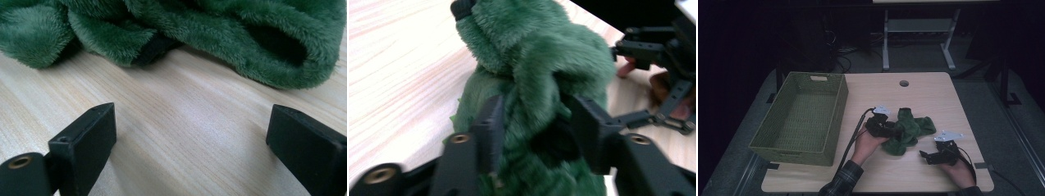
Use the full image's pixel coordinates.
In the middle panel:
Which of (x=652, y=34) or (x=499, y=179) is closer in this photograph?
(x=499, y=179)

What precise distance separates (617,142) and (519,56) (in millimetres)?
65

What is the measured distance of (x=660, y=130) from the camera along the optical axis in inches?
8.95

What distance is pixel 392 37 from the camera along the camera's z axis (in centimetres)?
19.4

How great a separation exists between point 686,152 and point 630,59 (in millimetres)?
135

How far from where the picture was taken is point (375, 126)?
143 mm

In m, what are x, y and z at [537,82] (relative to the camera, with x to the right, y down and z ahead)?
(0.008, -0.008, 0.091)

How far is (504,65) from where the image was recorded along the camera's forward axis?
0.114 m

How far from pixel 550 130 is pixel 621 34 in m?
0.318

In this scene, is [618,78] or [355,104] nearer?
[355,104]

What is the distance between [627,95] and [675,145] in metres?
0.080

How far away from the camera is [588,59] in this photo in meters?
0.093

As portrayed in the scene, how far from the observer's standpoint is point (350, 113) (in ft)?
0.469

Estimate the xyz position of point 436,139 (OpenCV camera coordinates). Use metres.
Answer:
(-0.073, 0.035, 0.150)

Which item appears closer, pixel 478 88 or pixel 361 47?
pixel 478 88

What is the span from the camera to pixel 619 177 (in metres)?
0.067

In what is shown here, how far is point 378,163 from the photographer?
0.426ft
